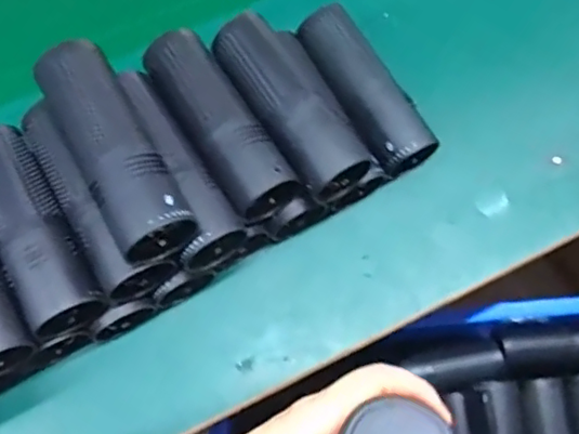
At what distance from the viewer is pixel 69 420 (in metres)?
0.51

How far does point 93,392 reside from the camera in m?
0.52

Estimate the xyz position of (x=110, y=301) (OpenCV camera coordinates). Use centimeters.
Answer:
(-13.6, 6.4, 48.0)

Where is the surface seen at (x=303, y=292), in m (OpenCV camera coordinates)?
(0.012, 0.065, 0.550)

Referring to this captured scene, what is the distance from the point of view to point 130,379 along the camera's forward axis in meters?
0.53

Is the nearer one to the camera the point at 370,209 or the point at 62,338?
the point at 62,338

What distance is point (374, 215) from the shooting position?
57.2 centimetres

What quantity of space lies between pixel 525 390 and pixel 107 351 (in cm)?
46.6

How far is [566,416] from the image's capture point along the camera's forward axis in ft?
2.36

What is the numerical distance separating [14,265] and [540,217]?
17.18 inches

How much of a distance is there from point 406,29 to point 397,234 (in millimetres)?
220

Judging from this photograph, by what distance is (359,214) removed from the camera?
1.873 feet

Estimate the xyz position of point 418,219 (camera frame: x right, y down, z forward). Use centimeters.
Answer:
(11.6, 0.2, 57.3)

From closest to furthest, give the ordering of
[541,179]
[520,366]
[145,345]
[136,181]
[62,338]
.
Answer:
[136,181] < [62,338] < [145,345] < [541,179] < [520,366]

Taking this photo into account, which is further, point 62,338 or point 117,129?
point 62,338

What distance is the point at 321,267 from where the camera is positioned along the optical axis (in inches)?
21.78

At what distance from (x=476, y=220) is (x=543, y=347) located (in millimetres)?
275

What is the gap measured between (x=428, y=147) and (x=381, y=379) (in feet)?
0.95

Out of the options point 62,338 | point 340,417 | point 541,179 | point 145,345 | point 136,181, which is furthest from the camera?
point 541,179

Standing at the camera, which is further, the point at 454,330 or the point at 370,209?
the point at 454,330

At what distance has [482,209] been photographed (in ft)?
1.89

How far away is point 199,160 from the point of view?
1.578 feet

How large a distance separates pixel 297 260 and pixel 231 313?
0.07 m
